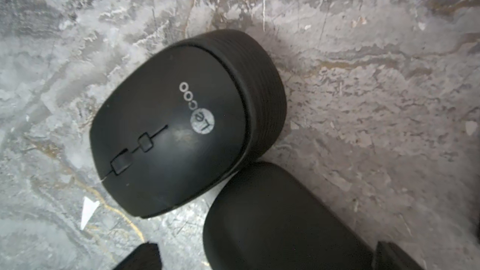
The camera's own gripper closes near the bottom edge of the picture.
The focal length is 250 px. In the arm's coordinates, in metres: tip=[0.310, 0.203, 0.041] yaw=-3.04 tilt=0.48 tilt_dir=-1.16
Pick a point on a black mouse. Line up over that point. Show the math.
Black mouse: at (192, 117)
Spot straight below the gripper: (272, 250)
Error right in the image ≈ -0.030 m
Error up in the image ≈ 0.048 m
Image right, in the arm's axes = (cos(yaw), sin(yaw)) = (cos(-3.04), sin(-3.04)) = (-0.995, -0.101)
Image up, in the arm's axes = (-sin(yaw), cos(yaw)) = (0.101, -0.995)
Move = error right × image right + error up × image up = -0.030 × (-0.995, -0.101) + 0.048 × (0.101, -0.995) = (0.035, -0.045) m
New position = tip + move = (0.310, 0.203) + (0.035, -0.045) = (0.345, 0.158) m
Length of the move = √(0.035² + (-0.045)²) = 0.057 m
Already lined up (within 0.02 m)? 0.057 ≥ 0.02, so no
